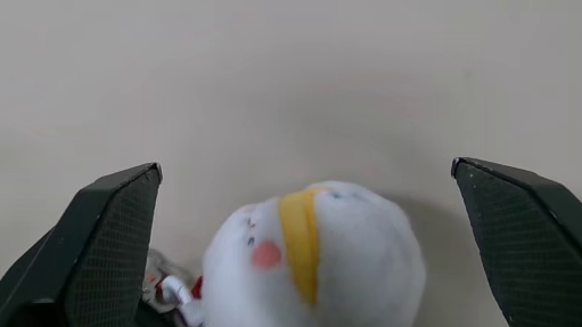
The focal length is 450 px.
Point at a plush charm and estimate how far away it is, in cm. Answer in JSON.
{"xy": [314, 275], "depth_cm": 12.8}
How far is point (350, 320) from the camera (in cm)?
12.4
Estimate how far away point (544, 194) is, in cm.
7.6
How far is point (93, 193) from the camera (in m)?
0.079
